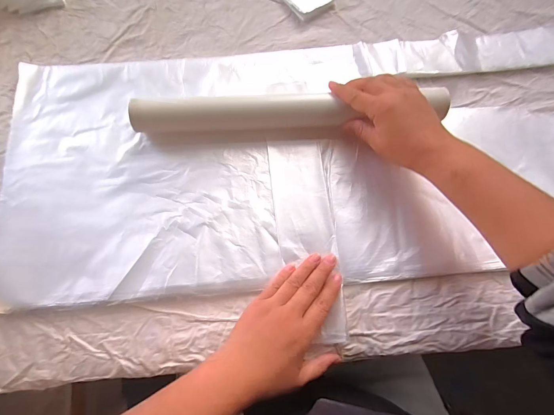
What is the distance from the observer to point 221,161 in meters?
0.363

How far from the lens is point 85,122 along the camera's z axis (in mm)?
380

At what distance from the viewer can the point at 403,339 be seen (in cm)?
31.9

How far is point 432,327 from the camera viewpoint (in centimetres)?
32.1

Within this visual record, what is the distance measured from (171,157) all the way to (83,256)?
144mm

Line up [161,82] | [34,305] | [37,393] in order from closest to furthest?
[34,305] < [161,82] < [37,393]

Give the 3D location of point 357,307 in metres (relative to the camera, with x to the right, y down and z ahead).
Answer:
(0.084, 0.105, 0.323)

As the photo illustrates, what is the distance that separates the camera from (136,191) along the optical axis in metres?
0.351

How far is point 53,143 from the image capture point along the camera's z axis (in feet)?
1.200

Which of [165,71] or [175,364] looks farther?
[165,71]

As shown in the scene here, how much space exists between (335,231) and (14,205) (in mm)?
358

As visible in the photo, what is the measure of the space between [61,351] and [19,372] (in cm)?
4.5

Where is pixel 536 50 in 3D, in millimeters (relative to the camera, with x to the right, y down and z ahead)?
(348, -211, 413)

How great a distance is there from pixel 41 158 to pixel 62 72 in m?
0.128

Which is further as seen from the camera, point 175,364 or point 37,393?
point 37,393

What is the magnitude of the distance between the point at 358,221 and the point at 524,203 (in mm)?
146

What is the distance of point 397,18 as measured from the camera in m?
0.440

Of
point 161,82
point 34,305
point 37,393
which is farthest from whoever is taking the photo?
point 37,393

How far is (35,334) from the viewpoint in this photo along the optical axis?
0.315m

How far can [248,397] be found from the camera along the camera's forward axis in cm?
25.9

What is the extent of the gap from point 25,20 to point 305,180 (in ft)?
1.488

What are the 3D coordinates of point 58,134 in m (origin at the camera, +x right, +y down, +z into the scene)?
(-0.263, -0.088, 0.370)

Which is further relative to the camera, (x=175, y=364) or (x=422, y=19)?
(x=422, y=19)
